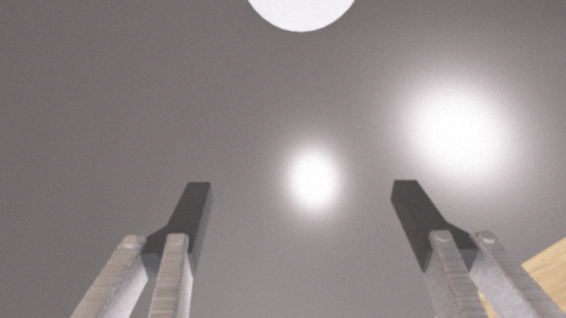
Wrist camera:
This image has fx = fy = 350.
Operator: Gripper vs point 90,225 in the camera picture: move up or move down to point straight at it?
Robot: down
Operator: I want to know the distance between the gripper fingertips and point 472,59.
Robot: 10 in
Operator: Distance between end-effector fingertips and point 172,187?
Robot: 11 in
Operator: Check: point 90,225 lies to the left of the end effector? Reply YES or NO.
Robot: YES
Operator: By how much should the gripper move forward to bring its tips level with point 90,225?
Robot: 8 in
